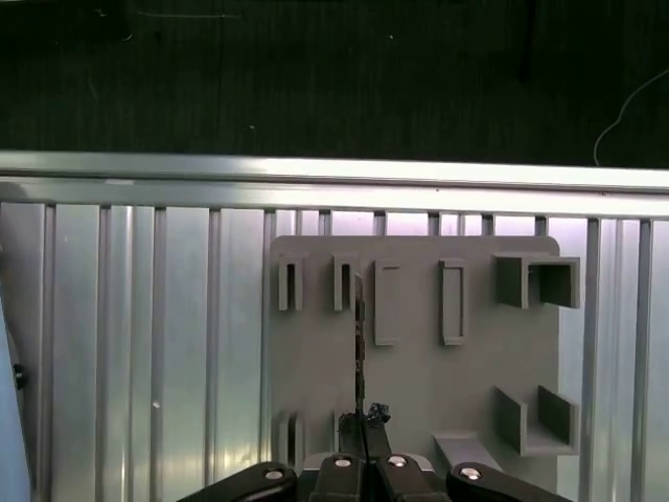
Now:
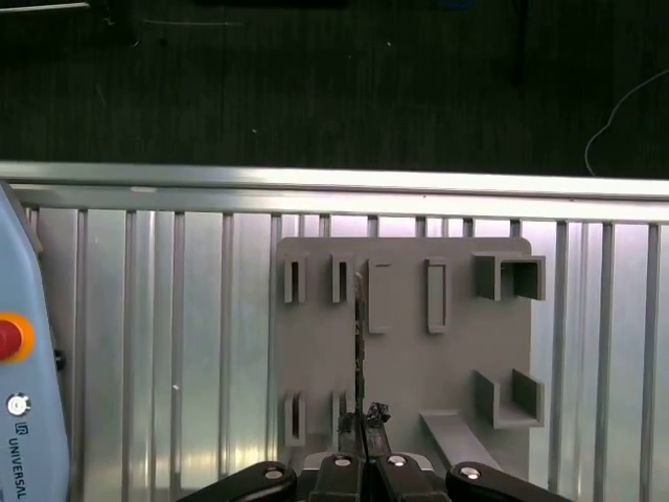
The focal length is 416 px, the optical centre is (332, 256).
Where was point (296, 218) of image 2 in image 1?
[292, 214]
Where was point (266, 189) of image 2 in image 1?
[258, 182]
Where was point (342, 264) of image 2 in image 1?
[345, 266]
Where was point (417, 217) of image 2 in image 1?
[430, 212]
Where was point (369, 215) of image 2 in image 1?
[375, 211]
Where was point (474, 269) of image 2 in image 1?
[495, 272]
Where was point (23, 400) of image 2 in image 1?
out of view
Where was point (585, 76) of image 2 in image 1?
[594, 71]
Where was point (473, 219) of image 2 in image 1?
[493, 215]
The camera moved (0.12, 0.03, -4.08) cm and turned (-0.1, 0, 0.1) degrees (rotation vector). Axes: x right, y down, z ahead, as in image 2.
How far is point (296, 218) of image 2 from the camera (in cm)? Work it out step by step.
In image 1: (292, 214)
Lens distortion: small
Without the rotation = (292, 214) rotated by (0.1, 0, -0.1) degrees = (292, 213)
Parallax in y = 213 - 218 = -5 px, too small to triangulate
Depth by eye ~ 34.1 cm
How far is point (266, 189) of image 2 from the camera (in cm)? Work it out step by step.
In image 1: (258, 182)
Lens distortion: small
Without the rotation = (258, 182) rotated by (0.1, 0, -0.1) degrees = (258, 181)
Parallax in x = 258 - 266 = -8 px, too small to triangulate
Depth by eye ~ 34.0 cm
